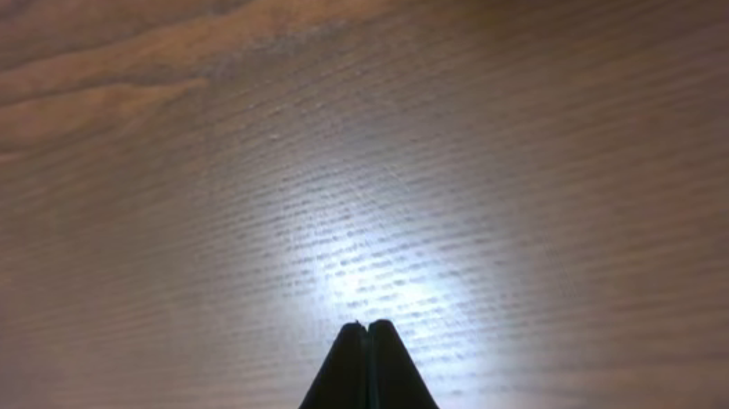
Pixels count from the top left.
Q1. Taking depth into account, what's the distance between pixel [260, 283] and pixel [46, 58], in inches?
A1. 5.0 in

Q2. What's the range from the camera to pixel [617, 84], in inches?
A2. 5.7 in

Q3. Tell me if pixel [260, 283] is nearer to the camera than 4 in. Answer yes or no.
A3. No

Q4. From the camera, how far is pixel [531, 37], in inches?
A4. 5.7 in

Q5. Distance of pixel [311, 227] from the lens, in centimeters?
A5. 18.7 cm

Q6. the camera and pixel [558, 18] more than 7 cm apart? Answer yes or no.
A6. Yes

